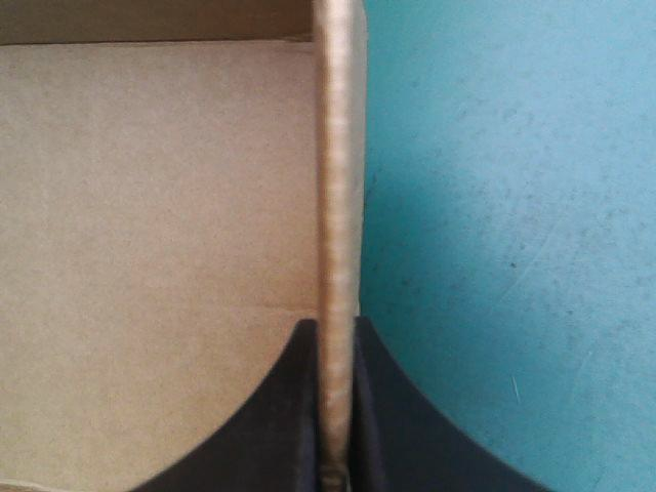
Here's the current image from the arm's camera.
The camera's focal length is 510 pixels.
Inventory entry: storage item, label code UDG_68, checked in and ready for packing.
Input: What is the distance between the camera and the spot at x=438, y=17? In metres, please. No need to be exact.
Output: 0.27
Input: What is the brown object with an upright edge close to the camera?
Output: A cardboard box
Input: depth check: the spot at x=585, y=372 vs the spot at x=406, y=84, which is farther
Output: spot at x=406, y=84
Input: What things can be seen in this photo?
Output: Cardboard box, speckled blue surface, dark gripper fingers
Input: Given 0.4 meters, is the spot at pixel x=513, y=227 nearer the camera than that? (yes/no)
Output: yes
Input: The spot at x=496, y=382 is how far from the camera? In metres, please. No need to be exact.
Output: 0.24
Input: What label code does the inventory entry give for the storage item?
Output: The label code is UDG_68.
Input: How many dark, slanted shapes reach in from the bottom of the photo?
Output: There are two of them.
